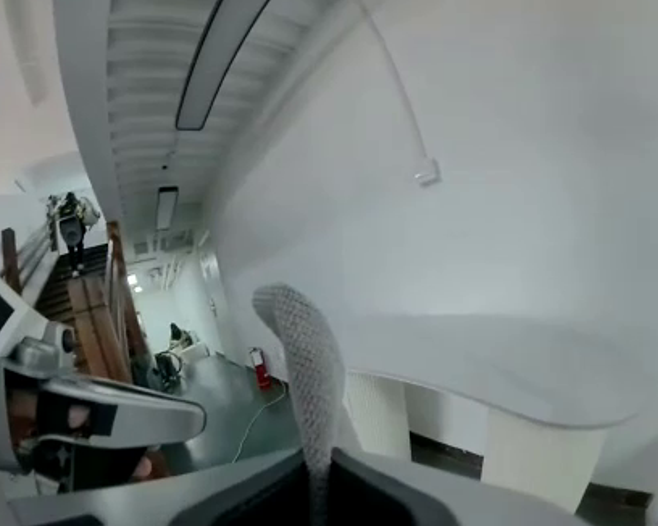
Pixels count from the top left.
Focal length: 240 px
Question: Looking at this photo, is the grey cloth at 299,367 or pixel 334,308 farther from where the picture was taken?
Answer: pixel 334,308

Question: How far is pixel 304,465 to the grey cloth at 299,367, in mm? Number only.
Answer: 39

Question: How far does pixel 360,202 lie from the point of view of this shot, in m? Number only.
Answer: 1.273

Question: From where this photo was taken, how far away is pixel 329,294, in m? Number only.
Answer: 1.534

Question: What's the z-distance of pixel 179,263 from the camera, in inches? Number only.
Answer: 188.6

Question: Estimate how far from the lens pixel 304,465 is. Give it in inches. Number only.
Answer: 2.8

